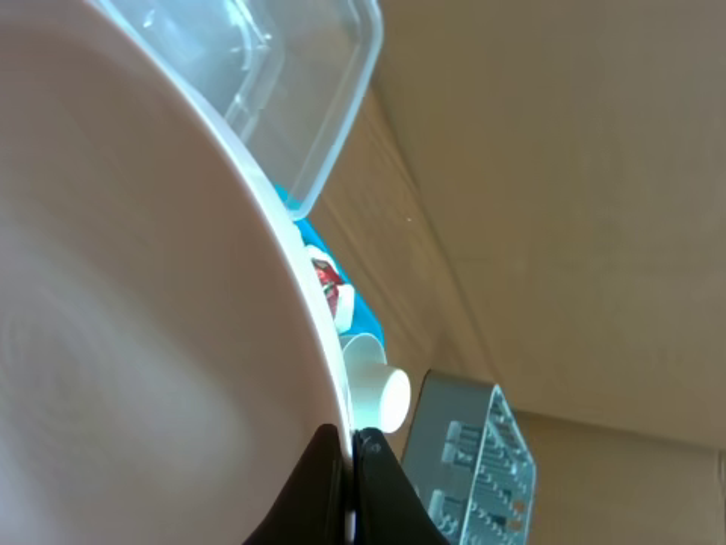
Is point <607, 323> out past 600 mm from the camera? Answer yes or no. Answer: yes
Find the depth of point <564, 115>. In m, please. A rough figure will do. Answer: 0.51 m
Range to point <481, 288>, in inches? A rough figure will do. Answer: 33 in
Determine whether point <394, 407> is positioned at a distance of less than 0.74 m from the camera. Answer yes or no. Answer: yes
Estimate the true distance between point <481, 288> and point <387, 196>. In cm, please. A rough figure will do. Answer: 31 cm
